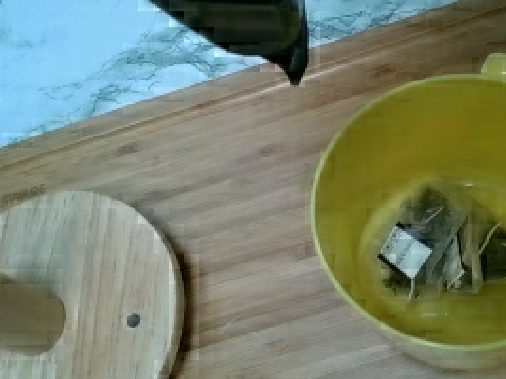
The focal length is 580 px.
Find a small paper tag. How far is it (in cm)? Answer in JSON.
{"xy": [404, 252], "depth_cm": 26.1}
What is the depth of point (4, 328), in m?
0.249
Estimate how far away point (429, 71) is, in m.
0.338
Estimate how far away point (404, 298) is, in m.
0.274
